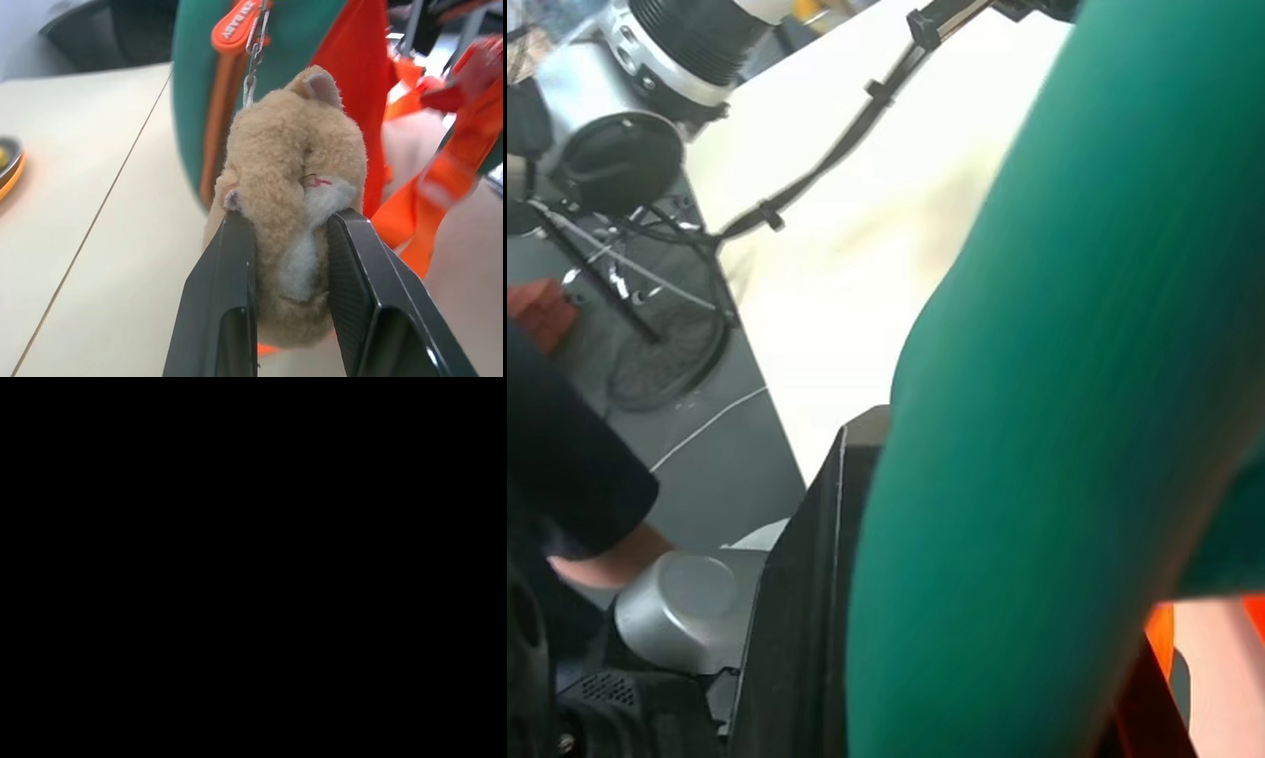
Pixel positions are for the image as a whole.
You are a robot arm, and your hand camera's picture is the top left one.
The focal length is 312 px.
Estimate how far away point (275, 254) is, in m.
0.07
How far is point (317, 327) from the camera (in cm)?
7.7
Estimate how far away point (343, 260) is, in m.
0.07
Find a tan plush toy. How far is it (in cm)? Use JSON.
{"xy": [294, 212], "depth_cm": 7.8}
